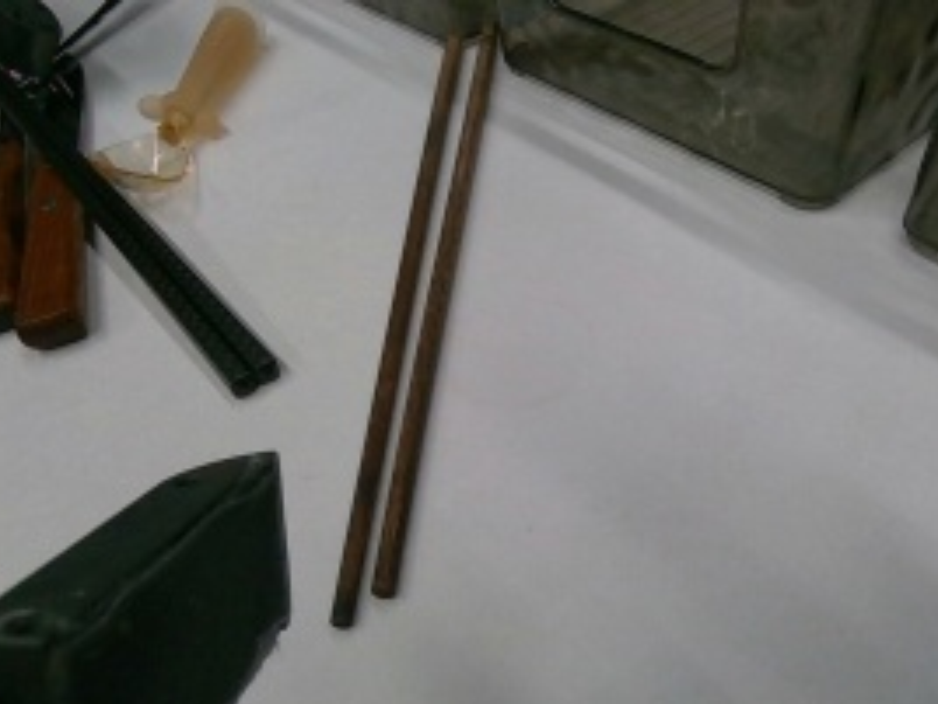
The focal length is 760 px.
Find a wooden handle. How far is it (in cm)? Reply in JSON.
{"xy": [50, 316], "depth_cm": 20.5}
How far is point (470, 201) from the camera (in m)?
0.239
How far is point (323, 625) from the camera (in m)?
0.150
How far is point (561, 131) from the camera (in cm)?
26.1
